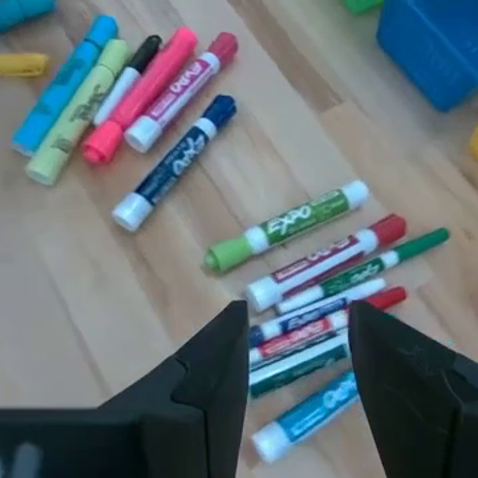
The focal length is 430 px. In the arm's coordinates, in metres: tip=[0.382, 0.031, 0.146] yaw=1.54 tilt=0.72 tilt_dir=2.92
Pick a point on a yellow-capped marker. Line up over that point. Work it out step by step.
Yellow-capped marker: at (45, 166)
Spot straight below the gripper: (232, 359)
Gap right in the picture ≈ -0.122 m
Gap up in the picture ≈ 0.113 m
Picture right, in the arm's axes = (cos(yaw), sin(yaw)) = (cos(1.54), sin(1.54)) = (0.031, 1.000)
Picture up, in the arm's axes = (-sin(yaw), cos(yaw)) = (-1.000, 0.031)
Move = gap right × picture right + gap up × picture up = -0.122 × (0.031, 1.000) + 0.113 × (-1.000, 0.031) = (-0.117, -0.118) m
Target = tip + move = (0.382, 0.031) + (-0.117, -0.118) = (0.265, -0.087) m
Distance to move = √((-0.117)² + (-0.118)²) = 0.166 m
Lined up before moving (within 0.02 m)? 0.166 ≥ 0.02, so no
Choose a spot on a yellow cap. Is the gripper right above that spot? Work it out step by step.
Yellow cap: at (12, 64)
Spot straight below the gripper: (232, 359)
Gap right in the picture ≈ -0.158 m
Gap up in the picture ≈ 0.193 m
Picture right, in the arm's axes = (cos(yaw), sin(yaw)) = (cos(1.54), sin(1.54)) = (0.031, 1.000)
Picture up, in the arm's axes = (-sin(yaw), cos(yaw)) = (-1.000, 0.031)
Move = gap right × picture right + gap up × picture up = -0.158 × (0.031, 1.000) + 0.193 × (-1.000, 0.031) = (-0.198, -0.152) m
Target = tip + move = (0.382, 0.031) + (-0.198, -0.152) = (0.184, -0.121) m
Distance to move = √((-0.198)² + (-0.152)²) = 0.250 m
Lined up (within 0.02 m)? 0.250 ≥ 0.02, so no
